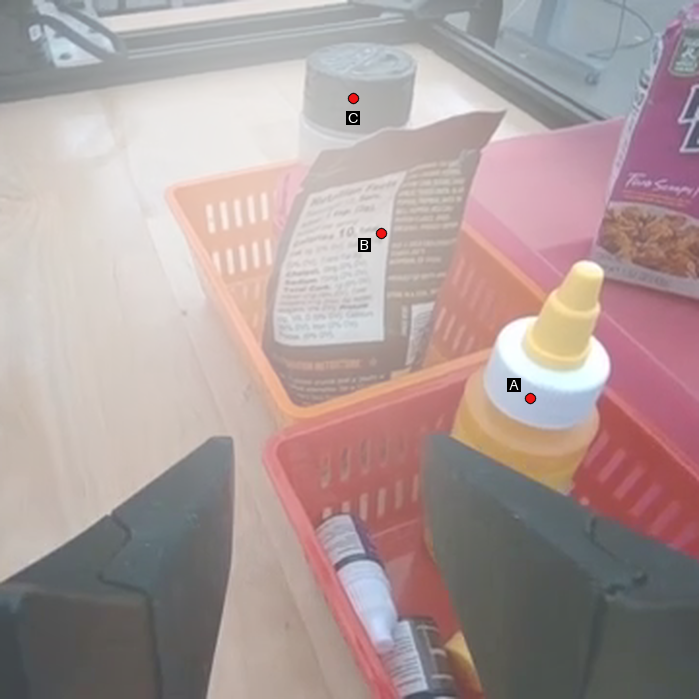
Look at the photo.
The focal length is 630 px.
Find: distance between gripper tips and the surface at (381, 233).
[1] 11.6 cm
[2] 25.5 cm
1
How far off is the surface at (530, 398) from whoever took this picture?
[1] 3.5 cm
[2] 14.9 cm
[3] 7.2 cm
2
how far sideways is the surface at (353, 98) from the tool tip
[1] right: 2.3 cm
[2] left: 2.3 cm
1
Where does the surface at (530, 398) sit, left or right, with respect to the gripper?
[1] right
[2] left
1
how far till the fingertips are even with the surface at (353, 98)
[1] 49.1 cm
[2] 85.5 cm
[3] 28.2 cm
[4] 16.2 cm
4
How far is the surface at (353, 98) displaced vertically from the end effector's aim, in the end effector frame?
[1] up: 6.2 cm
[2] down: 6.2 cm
1
